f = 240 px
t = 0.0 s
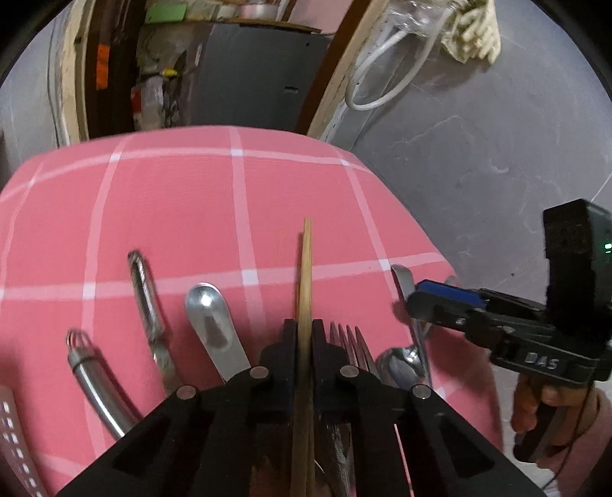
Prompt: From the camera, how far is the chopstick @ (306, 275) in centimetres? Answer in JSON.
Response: {"answer_cm": 13.6}

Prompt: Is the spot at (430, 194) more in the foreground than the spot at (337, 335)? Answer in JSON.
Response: {"answer": false}

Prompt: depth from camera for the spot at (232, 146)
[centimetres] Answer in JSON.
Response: {"answer_cm": 17.1}

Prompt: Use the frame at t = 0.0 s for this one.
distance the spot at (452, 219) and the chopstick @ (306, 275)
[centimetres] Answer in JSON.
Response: {"answer_cm": 51.2}

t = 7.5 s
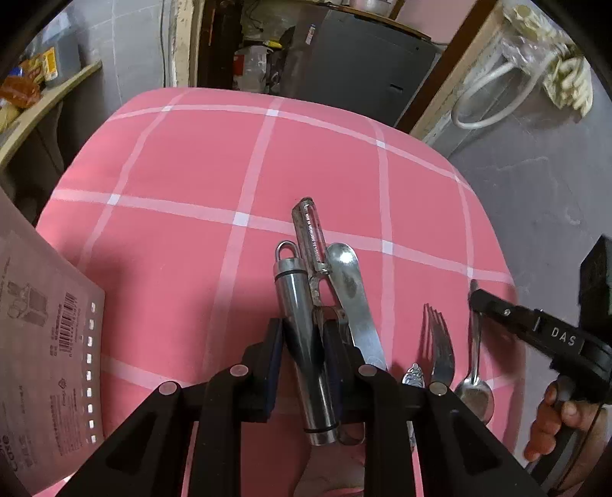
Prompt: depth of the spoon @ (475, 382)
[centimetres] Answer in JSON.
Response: {"answer_cm": 12.6}

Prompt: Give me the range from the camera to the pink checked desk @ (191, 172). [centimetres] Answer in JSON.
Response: {"answer_cm": 14.4}

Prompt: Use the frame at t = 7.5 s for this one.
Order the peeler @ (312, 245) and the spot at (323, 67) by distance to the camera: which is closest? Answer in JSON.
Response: {"answer": "peeler @ (312, 245)"}

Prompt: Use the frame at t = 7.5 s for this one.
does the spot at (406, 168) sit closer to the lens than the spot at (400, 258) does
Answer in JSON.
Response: {"answer": false}

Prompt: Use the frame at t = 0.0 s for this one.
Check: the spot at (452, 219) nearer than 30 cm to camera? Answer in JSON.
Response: {"answer": false}

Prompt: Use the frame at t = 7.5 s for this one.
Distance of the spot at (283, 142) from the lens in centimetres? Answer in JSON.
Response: {"answer_cm": 16.6}

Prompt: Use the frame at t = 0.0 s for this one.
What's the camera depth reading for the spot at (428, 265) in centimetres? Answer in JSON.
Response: {"answer_cm": 18.6}

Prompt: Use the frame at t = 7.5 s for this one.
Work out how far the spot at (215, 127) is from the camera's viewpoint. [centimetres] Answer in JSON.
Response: {"answer_cm": 15.8}

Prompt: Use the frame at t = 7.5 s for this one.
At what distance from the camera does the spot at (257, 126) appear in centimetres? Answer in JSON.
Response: {"answer_cm": 16.6}

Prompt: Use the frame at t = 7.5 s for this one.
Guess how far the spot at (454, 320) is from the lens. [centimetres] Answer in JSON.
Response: {"answer_cm": 14.9}

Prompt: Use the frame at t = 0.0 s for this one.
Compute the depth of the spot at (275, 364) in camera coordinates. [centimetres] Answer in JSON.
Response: {"answer_cm": 9.0}

